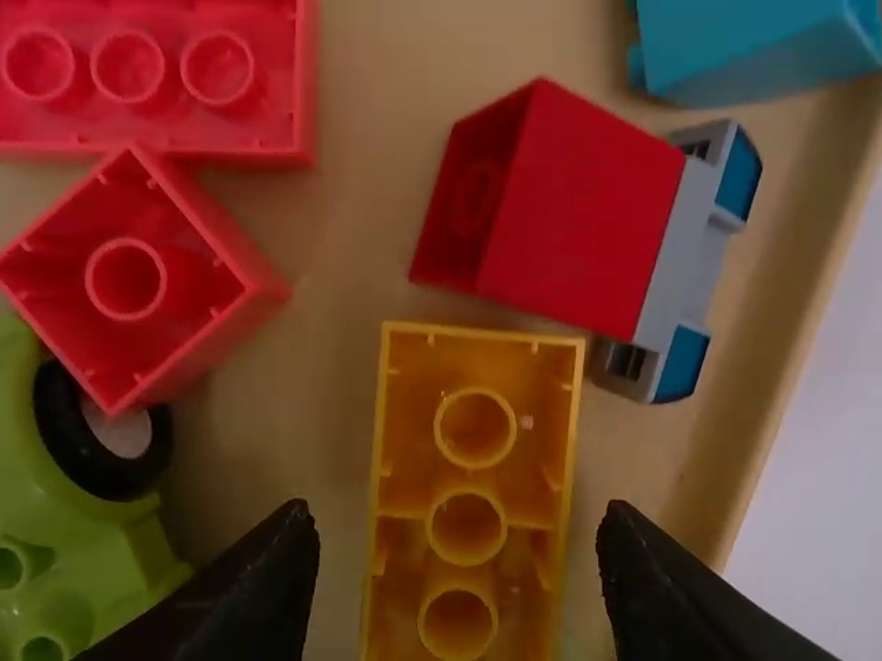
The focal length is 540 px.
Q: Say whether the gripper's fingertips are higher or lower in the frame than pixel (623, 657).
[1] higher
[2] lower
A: [1]
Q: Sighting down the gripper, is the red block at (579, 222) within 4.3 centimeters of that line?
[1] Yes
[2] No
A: [2]
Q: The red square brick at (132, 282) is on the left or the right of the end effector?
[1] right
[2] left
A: [2]
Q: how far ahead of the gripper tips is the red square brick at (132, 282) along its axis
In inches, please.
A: 0.6 inches
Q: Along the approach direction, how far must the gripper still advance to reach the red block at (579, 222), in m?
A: 0.010 meters
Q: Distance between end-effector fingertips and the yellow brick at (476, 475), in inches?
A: 0.5 inches
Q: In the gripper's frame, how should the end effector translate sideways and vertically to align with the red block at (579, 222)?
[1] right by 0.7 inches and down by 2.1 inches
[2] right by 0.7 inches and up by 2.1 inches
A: [2]
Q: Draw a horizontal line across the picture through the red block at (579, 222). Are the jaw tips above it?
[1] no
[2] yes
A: [1]
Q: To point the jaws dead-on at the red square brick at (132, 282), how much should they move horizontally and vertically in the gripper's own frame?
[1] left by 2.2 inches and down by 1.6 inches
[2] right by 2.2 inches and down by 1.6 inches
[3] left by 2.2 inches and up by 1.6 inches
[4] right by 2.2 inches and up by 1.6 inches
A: [3]
